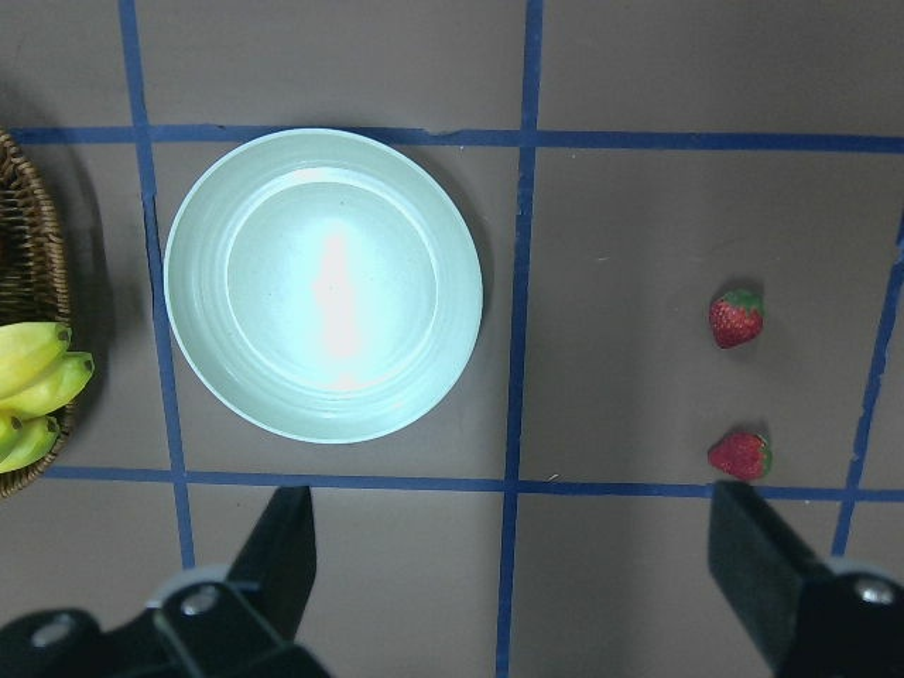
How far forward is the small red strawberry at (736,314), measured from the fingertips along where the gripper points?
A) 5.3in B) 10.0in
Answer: B) 10.0in
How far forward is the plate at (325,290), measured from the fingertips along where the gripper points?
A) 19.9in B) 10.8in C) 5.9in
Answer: B) 10.8in
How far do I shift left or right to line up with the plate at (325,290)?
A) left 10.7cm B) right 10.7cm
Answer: A) left 10.7cm
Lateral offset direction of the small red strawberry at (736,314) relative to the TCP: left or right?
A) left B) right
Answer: B) right
